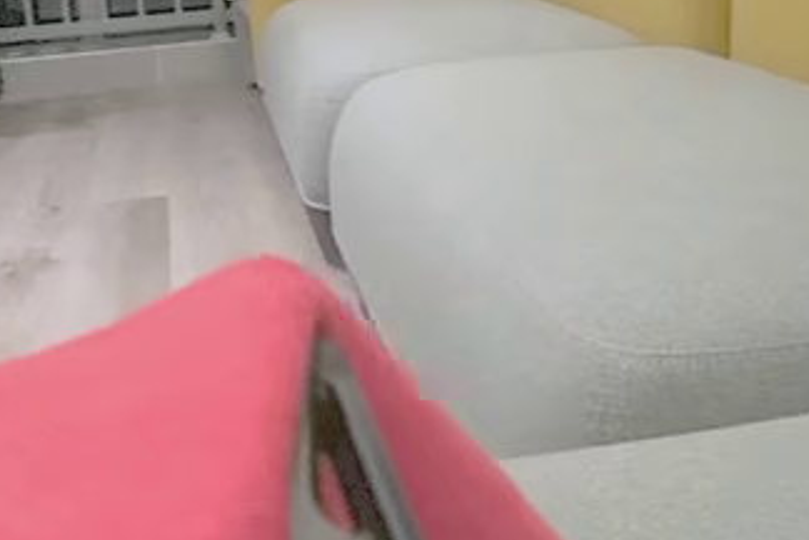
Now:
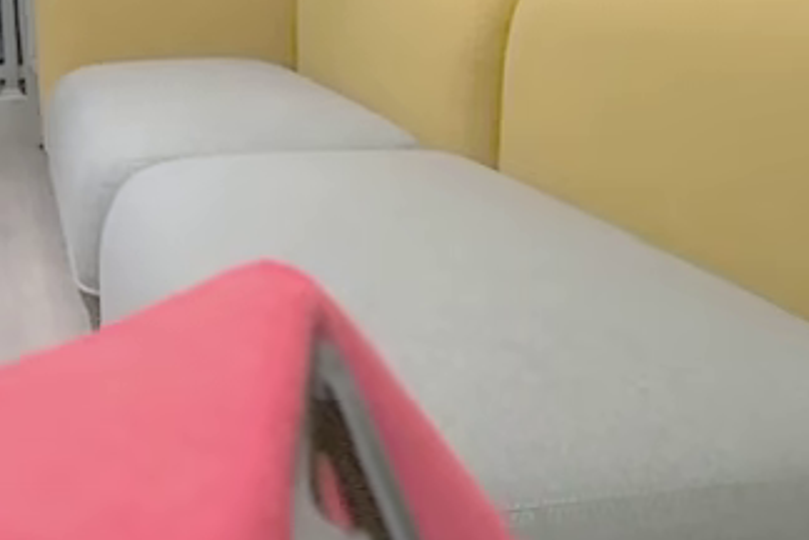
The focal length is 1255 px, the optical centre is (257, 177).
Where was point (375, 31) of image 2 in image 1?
out of view
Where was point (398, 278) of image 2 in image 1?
[640, 155]
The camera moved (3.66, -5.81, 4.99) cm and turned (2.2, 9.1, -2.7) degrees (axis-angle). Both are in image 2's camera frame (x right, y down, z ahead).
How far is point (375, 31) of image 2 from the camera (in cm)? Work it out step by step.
Same point in image 1: out of view, so can't triangulate
Depth by eye ≈ 238.0 cm
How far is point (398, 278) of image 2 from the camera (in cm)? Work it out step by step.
Same point in image 1: (640, 155)
Lens distortion: small
Without the rotation = (640, 155) rotated by (-2.2, -9.1, 2.7) degrees = (430, 216)
Parallax in y = 216 − 278 = -62 px
Pixels from centre = 216 − 177 = 39 px
Depth = (focal length × move down − pixels from centre × move ahead) ÷ parallax = (1255 × (-5.81) − 39 × 4.99) ÷ (-62) = (-7291.55 − 194.61) ÷ (-62) = -7486.16 ÷ (-62) = 120.7 cm
